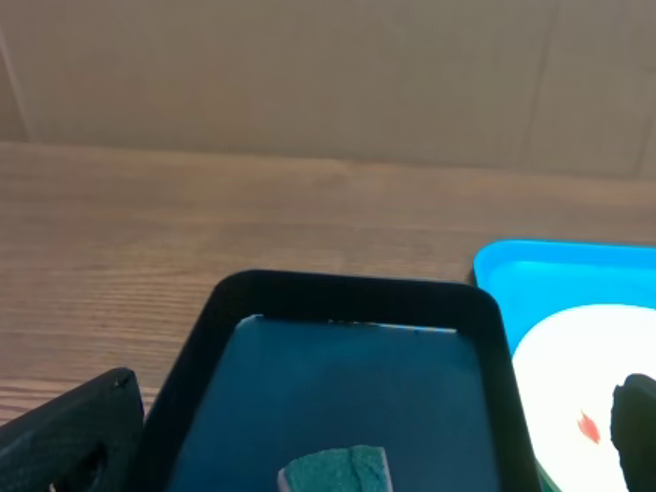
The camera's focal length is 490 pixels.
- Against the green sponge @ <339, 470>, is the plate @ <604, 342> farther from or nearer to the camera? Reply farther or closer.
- Farther
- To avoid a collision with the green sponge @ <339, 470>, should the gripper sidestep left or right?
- Right
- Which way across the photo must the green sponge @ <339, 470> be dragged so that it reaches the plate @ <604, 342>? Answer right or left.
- Right
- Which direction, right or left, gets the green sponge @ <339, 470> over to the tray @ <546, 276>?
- Right
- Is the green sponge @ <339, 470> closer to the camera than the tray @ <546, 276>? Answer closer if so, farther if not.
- Closer
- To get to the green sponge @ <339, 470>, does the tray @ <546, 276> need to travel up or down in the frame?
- Down
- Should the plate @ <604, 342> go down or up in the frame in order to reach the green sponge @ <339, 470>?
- Down
